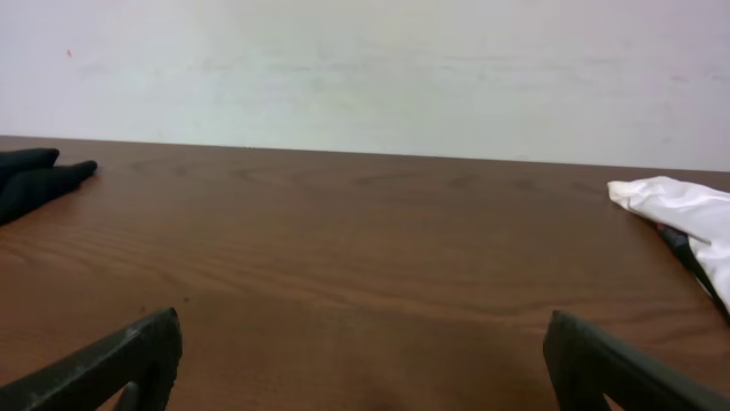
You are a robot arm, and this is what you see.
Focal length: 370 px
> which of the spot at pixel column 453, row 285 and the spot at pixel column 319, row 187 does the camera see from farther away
the spot at pixel column 319, row 187
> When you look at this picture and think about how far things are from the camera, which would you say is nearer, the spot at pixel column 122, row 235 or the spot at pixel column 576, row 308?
the spot at pixel column 576, row 308
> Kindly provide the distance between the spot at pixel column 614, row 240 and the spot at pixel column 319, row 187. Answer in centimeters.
36.3 centimetres
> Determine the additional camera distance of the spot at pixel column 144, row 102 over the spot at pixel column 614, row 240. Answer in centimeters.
27.7 centimetres
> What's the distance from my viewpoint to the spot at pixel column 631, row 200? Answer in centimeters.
44.7 centimetres
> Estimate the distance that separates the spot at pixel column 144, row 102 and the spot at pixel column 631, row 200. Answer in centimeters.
78.4 centimetres
